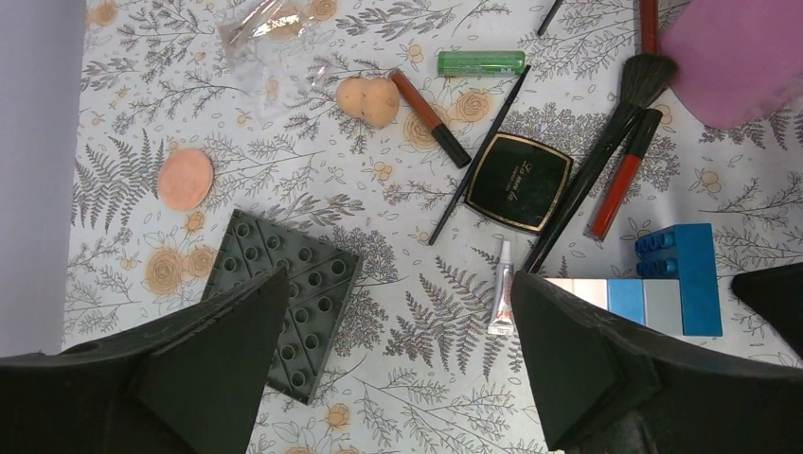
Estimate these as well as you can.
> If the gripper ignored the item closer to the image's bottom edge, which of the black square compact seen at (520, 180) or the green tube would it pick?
The green tube
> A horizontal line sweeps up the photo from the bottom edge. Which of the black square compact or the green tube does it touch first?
The black square compact
